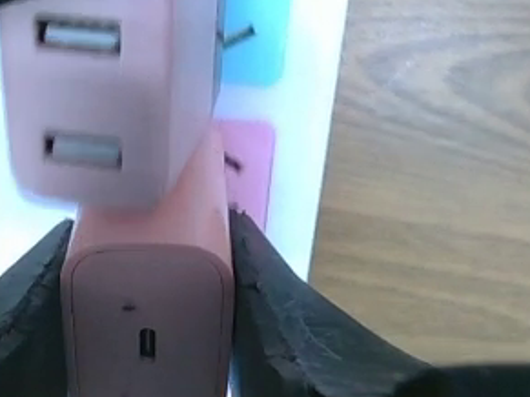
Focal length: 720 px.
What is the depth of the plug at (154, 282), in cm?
10.9
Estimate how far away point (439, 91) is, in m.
0.183
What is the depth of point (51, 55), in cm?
9.4
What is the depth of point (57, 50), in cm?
9.4
